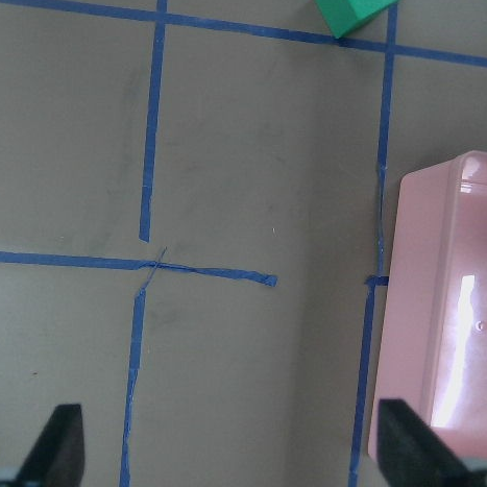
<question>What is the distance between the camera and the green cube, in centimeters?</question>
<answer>Approx. 44.5 centimetres.</answer>
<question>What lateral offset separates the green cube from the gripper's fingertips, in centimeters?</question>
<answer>13.0 centimetres to the right.</answer>
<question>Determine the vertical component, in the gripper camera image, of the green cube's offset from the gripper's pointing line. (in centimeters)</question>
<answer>23.9 centimetres up.</answer>
